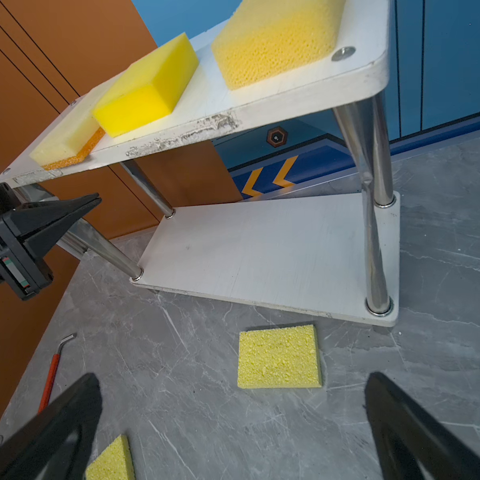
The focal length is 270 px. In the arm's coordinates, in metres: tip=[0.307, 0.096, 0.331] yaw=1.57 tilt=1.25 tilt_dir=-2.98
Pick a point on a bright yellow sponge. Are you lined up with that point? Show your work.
Bright yellow sponge: pixel (141, 99)
Spot straight below the gripper: (361, 469)
Error right in the picture ~ -0.053 m
Error up in the picture ~ 0.179 m
Picture right, in the arm's axes = (cos(yaw), sin(yaw)) = (cos(1.57), sin(1.57)) = (0.001, 1.000)
Picture up, in the arm's axes = (-sin(yaw), cos(yaw)) = (-1.000, 0.001)
Move = error right * picture right + error up * picture up = -0.053 * (0.001, 1.000) + 0.179 * (-1.000, 0.001) = (-0.179, -0.053) m
Target = tip + move = (0.307, 0.096) + (-0.179, -0.053) = (0.128, 0.043) m
Length of the move = sqrt((-0.179)**2 + (-0.053)**2) = 0.187 m
Lined up (within 0.02 m)? 0.187 >= 0.02, so no
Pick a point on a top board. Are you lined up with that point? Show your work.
Top board: pixel (213, 112)
Spot straight below the gripper: (361, 469)
Error right in the picture ~ 0.001 m
Error up in the picture ~ 0.142 m
Picture right, in the arm's axes = (cos(yaw), sin(yaw)) = (cos(1.57), sin(1.57)) = (0.001, 1.000)
Picture up, in the arm's axes = (-sin(yaw), cos(yaw)) = (-1.000, 0.001)
Move = error right * picture right + error up * picture up = 0.001 * (0.001, 1.000) + 0.142 * (-1.000, 0.001) = (-0.142, 0.001) m
Target = tip + move = (0.307, 0.096) + (-0.142, 0.001) = (0.165, 0.097) m
Length of the move = sqrt((-0.142)**2 + 0.001**2) = 0.142 m
Lined up (within 0.02 m)? 0.142 >= 0.02, so no
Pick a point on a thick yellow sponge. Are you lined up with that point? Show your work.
Thick yellow sponge: pixel (277, 352)
Spot straight below the gripper: (361, 469)
Error right in the picture ~ -0.080 m
Error up in the picture ~ 0.130 m
Picture right, in the arm's axes = (cos(yaw), sin(yaw)) = (cos(1.57), sin(1.57)) = (0.001, 1.000)
Picture up, in the arm's axes = (-sin(yaw), cos(yaw)) = (-1.000, 0.001)
Move = error right * picture right + error up * picture up = -0.080 * (0.001, 1.000) + 0.130 * (-1.000, 0.001) = (-0.130, -0.080) m
Target = tip + move = (0.307, 0.096) + (-0.130, -0.080) = (0.177, 0.016) m
Length of the move = sqrt((-0.130)**2 + (-0.080)**2) = 0.153 m
Lined up (within 0.02 m)? 0.153 >= 0.02, so no
